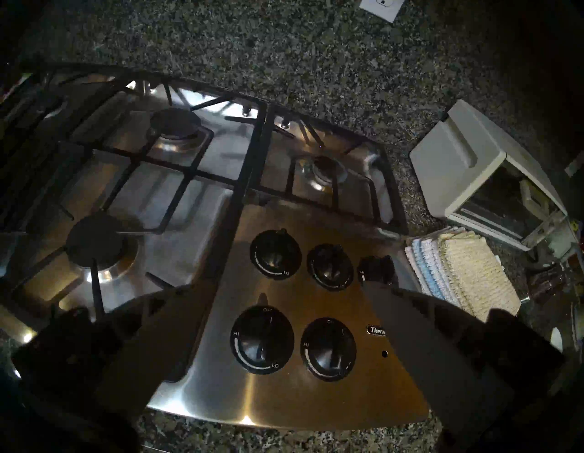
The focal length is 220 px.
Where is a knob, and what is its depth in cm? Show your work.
Position in the image: (262, 342)
Opposite edges: (239, 315), (285, 364)
Size in the image = sqrt((285 - 239)**2 + (364 - 315)**2) = 67 px
Actual size ~ 6.9 cm
Distance from the camera = focal length * actual size / size in the image = 220 * 6.9 / 67 = 22.7 cm
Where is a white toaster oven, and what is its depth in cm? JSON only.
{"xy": [484, 176], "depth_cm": 33.6}
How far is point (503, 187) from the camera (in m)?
0.348
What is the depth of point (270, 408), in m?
0.194
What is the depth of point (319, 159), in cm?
40.9
